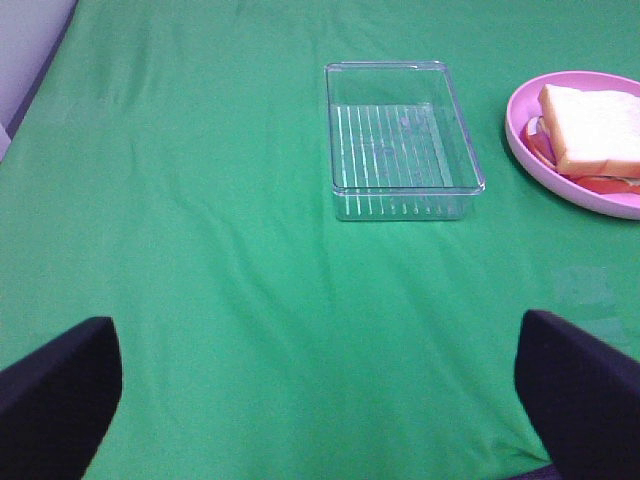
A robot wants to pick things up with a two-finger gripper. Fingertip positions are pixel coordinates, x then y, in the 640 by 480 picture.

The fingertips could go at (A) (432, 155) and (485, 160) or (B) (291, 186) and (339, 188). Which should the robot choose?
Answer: A

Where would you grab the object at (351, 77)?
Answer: [[433, 152], [479, 144]]

